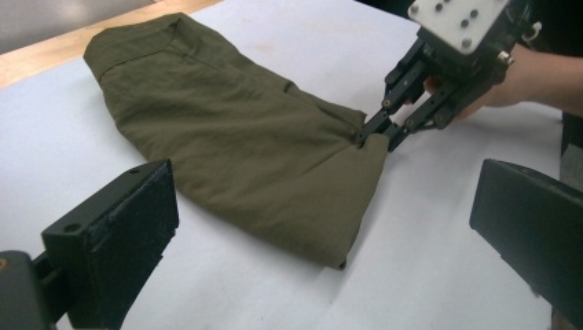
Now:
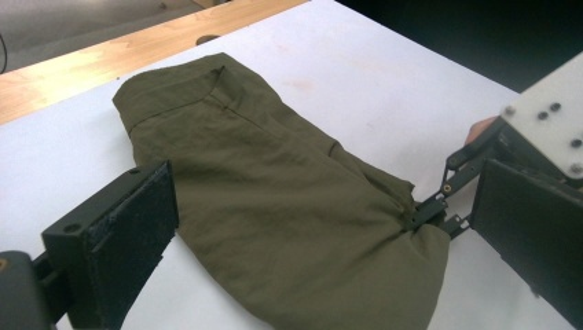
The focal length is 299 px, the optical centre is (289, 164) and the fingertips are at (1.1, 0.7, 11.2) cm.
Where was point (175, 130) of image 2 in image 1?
[139, 73]
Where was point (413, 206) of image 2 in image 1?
[362, 128]
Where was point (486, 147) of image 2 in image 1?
[415, 61]
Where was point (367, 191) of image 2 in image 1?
[318, 116]
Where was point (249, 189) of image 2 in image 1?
[210, 120]
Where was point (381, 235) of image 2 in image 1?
[332, 150]
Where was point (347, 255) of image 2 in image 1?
[300, 166]
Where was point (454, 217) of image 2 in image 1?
[394, 126]
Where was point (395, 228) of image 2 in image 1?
[345, 145]
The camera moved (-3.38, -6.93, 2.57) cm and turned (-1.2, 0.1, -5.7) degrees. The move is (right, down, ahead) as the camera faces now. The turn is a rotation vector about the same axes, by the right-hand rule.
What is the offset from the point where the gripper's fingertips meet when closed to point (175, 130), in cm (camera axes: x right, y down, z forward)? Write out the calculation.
In image 1: (139, 73)
Lens distortion: small
Corrected for the turn = (139, 73) rotated by (1.2, -0.1, 5.7) degrees = (147, 51)
Disparity in y = 51 - 130 = -79 px
Pixels from centre = 51 - 164 = -113 px
Depth = (focal length * move down - pixels from centre * move ahead) / disparity = (299 * (-6.93) - (-113) * 2.57) / (-79) = (-2072.07 - (-290.41)) / (-79) = -1781.66 / (-79) = 22.6 cm
Right of the camera = (x - centre x) * depth / focal length = (175 - 289) * 22.6 / 299 = -8.6 cm
Down from the camera = (y - centre y) * depth / focal length = (130 - 164) * 22.6 / 299 = -2.6 cm
From the fingertips = (right, down, depth) - fingertips = (-8.6, -2.6, 22.6) - (1.1, 0.7, 11.2) = (-9.7, -3.3, 11.4) cm
If I closed now, would that point be between the fingertips? no
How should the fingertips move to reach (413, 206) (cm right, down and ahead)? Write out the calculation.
In image 1: (362, 128)
Lens distortion: small
Corrected for the turn = (362, 128) rotated by (1.2, -0.1, 5.7) degrees = (365, 129)
Disparity in y = 129 - 206 = -77 px
Pixels from centre = 129 - 164 = -35 px
Depth = (focal length * move down - pixels from centre * move ahead) / disparity = (299 * (-6.93) - (-35) * 2.57) / (-77) = (-2072.07 - (-89.95)) / (-77) = -1982.12 / (-77) = 25.7 cm
Right of the camera = (x - centre x) * depth / focal length = (413 - 289) * 25.7 / 299 = 10.7 cm
Down from the camera = (y - centre y) * depth / focal length = (206 - 164) * 25.7 / 299 = 3.6 cm
From the fingertips = (right, down, depth) - fingertips = (10.7, 3.6, 25.7) - (1.1, 0.7, 11.2) = (9.6, 2.9, 14.5) cm
If I closed now, would that point be between the fingertips? no
